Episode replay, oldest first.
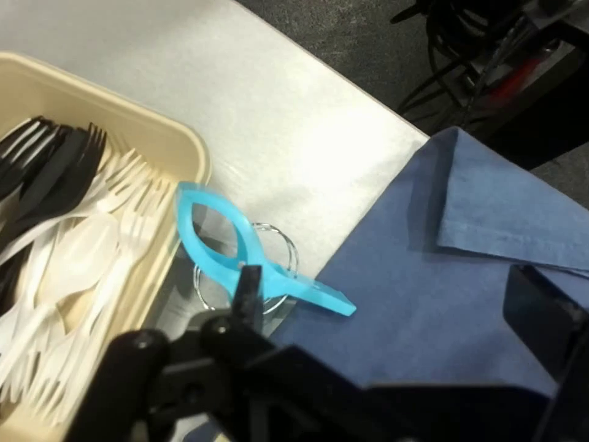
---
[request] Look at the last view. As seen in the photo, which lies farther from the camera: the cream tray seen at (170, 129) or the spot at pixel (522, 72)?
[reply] The spot at pixel (522, 72)
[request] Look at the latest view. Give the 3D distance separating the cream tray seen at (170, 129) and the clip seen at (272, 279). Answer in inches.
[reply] 4 in
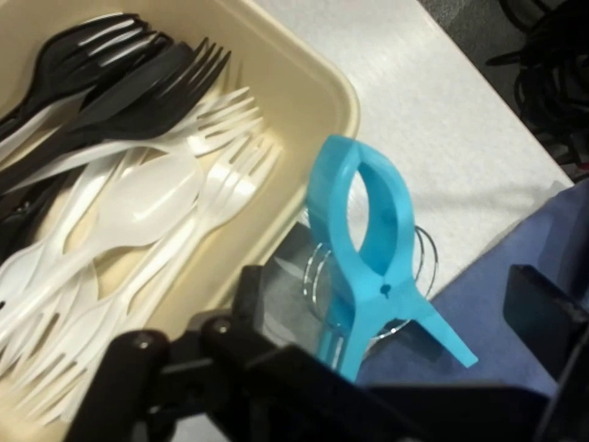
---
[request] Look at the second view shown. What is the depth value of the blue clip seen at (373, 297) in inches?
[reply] 7 in
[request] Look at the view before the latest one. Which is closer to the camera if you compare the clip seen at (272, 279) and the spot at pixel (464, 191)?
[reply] The clip seen at (272, 279)
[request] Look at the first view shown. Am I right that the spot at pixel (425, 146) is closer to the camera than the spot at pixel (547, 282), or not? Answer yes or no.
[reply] No
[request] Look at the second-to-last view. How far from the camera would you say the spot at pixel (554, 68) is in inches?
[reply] 19 in
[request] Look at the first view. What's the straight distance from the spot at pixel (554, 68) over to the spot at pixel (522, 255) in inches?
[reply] 12 in
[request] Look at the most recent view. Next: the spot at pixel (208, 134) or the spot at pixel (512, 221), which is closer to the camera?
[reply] The spot at pixel (208, 134)
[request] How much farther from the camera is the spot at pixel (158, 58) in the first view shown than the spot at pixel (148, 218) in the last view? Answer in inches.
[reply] 4 in
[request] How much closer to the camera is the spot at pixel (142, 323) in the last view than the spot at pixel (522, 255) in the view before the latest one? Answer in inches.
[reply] 4 in
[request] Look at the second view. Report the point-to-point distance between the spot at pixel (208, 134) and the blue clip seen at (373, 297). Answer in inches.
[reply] 4 in
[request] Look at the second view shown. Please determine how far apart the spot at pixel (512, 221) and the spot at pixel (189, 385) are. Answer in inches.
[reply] 8 in
